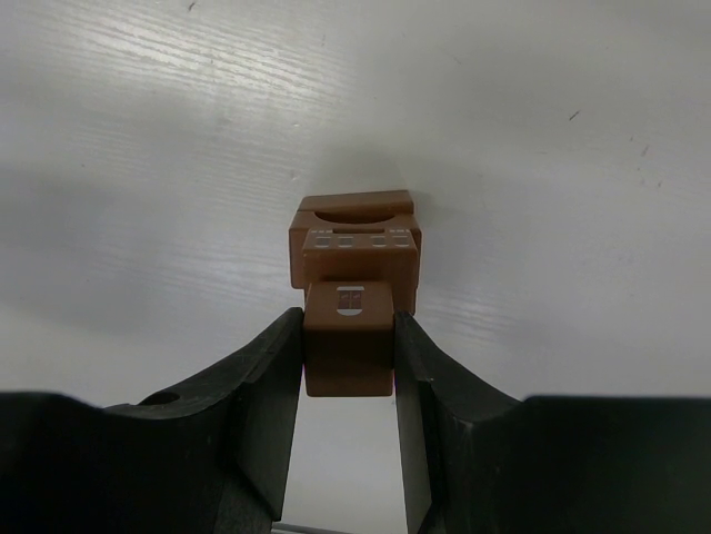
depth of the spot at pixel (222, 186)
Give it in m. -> 0.245 meters.
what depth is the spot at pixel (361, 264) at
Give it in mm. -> 169 millimeters.
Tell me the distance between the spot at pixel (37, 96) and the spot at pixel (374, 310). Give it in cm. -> 22.0 centimeters.
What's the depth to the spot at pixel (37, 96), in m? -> 0.226 meters.
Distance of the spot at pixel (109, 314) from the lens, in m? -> 0.274 meters.
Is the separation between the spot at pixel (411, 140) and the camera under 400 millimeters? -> Yes.
